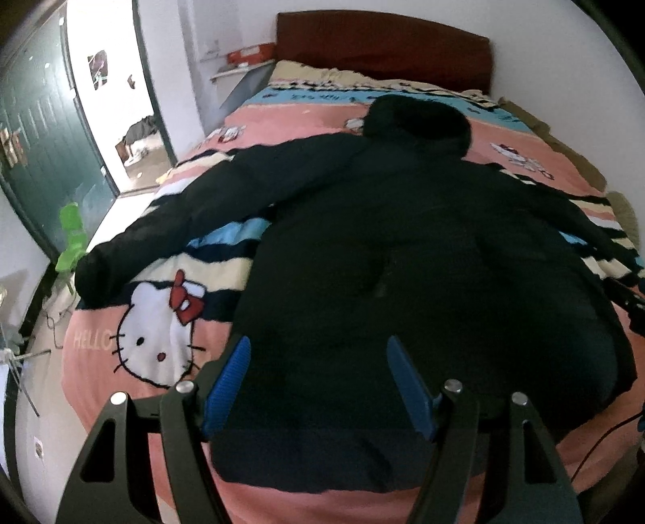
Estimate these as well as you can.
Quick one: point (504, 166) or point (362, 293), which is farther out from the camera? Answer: Point (504, 166)
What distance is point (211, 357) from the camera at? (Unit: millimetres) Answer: About 217 millimeters
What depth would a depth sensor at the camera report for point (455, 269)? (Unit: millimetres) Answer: About 218 millimeters
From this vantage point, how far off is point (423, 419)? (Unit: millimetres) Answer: About 65 millimeters
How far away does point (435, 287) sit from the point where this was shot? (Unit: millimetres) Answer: About 201 millimeters
